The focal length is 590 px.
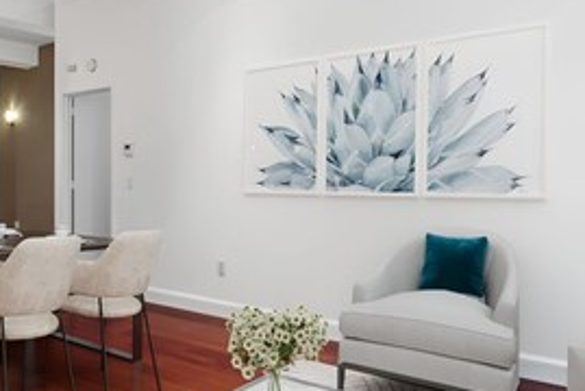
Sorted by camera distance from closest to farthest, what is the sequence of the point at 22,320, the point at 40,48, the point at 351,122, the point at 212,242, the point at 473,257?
the point at 22,320, the point at 473,257, the point at 351,122, the point at 212,242, the point at 40,48

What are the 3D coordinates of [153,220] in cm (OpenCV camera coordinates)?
(-140, 25, 575)

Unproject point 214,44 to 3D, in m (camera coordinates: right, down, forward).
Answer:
(-0.73, -1.36, 5.26)

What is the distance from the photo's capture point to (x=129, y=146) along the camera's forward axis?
5.88 m

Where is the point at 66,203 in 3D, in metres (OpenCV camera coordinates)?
(-2.60, 0.08, 6.51)

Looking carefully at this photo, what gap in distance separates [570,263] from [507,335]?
1000 mm

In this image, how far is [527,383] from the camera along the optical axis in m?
3.74

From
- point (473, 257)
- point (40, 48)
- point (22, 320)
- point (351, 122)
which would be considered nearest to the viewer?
point (22, 320)

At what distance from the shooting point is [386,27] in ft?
14.2

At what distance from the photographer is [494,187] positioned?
3.89m

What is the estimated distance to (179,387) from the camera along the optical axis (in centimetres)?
346

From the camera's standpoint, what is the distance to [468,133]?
398 centimetres

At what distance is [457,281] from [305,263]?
1.42 m

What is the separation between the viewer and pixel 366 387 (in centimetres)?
353

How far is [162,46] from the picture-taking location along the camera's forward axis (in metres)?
5.63

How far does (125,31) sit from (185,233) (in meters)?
2.21

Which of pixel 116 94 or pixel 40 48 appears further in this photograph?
pixel 40 48

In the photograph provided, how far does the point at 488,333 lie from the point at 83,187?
4921mm

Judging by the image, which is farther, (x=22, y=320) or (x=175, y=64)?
(x=175, y=64)

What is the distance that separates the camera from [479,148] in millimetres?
3940

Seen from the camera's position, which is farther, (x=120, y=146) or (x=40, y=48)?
(x=40, y=48)

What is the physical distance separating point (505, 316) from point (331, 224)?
5.58ft

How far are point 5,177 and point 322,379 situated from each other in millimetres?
6454
